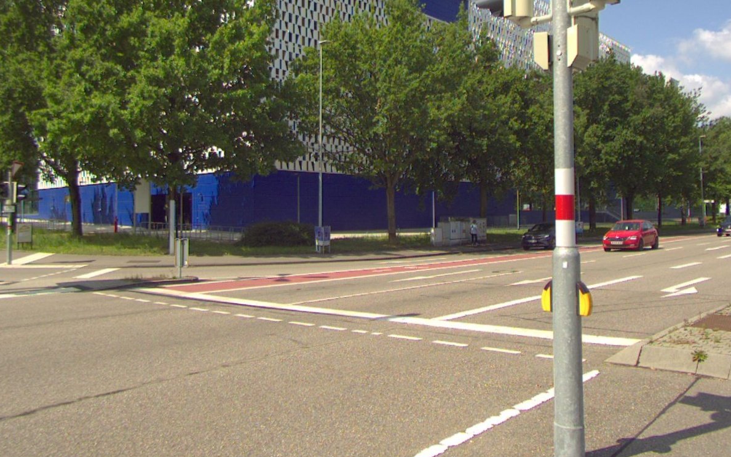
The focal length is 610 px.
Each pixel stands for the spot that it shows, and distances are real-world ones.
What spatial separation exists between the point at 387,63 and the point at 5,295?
71.7 feet

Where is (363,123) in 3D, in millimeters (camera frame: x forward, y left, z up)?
(33619, 181, 5610)

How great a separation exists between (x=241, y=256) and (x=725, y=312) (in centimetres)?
1876

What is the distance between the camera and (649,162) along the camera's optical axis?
5460 centimetres

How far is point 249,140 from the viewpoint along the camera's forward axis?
30.4 metres

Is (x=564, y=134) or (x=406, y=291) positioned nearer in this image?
(x=406, y=291)

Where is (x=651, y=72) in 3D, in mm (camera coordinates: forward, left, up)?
(60797, -27816, 14725)

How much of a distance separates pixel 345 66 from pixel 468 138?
1097cm

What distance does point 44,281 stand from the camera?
1416 cm

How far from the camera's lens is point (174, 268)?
16554mm

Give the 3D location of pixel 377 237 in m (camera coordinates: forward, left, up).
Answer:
(35.10, -0.63, -0.48)

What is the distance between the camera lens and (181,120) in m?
25.6

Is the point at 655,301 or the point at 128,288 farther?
the point at 128,288

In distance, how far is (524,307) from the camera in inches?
394

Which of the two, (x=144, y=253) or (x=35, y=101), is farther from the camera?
(x=35, y=101)

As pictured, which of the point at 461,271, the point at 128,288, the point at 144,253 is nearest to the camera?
the point at 128,288

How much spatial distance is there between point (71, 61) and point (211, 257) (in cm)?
1198

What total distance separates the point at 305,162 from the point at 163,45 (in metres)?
23.9

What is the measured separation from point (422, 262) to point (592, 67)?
40.3 m

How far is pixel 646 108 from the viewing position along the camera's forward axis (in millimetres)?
52255

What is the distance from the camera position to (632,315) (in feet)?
30.0

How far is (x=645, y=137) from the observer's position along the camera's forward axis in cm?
5361

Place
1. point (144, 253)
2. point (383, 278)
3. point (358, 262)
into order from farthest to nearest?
point (144, 253) > point (358, 262) > point (383, 278)
